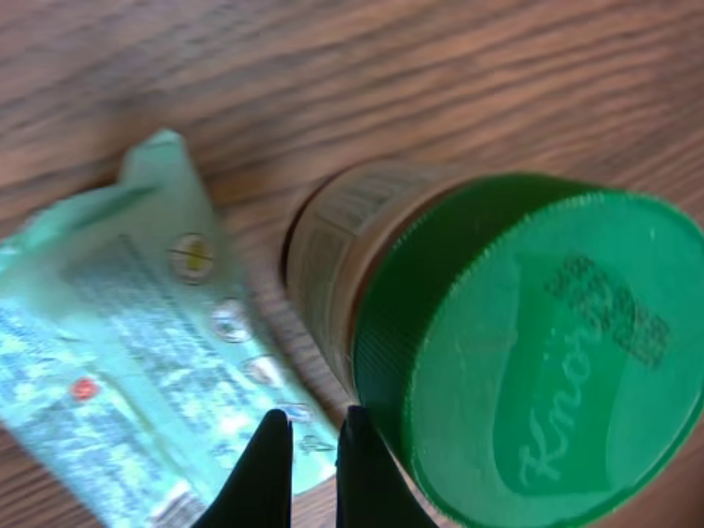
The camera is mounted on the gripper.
I'd like to know how much farther the surface at <657, 179> is than the surface at <461, 181> from where the camera is. Use millimetres.
95
Which has the larger depth value, the surface at <638, 53> or the surface at <220, 206>?
surface at <638, 53>
Tell me if the surface at <63, 475> is beyond 200 mm from the camera.
no
the depth at the surface at <675, 94>? Use millimetres.
184
